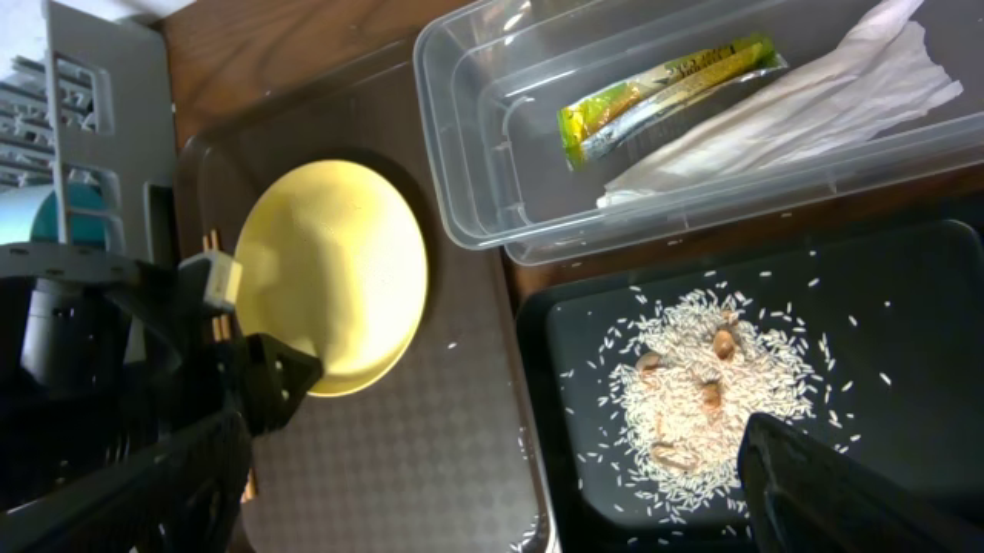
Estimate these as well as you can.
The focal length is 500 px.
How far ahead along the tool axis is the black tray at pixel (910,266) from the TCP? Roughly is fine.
183 mm
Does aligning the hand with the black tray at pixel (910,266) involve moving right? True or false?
true
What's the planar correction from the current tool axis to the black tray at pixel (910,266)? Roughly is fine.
right 236 mm and down 40 mm
